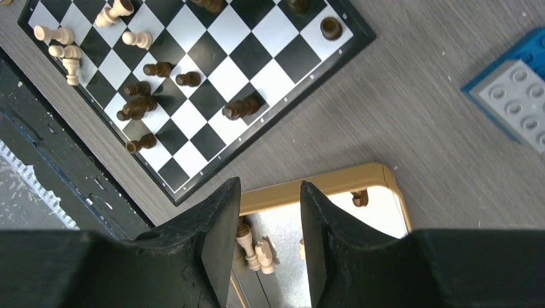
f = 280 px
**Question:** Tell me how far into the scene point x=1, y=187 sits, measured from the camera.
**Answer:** about 42.9 cm

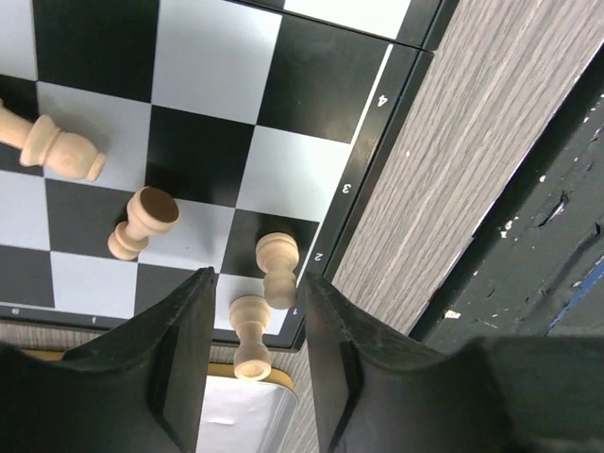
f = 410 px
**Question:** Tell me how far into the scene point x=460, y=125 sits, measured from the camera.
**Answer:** about 15.4 cm

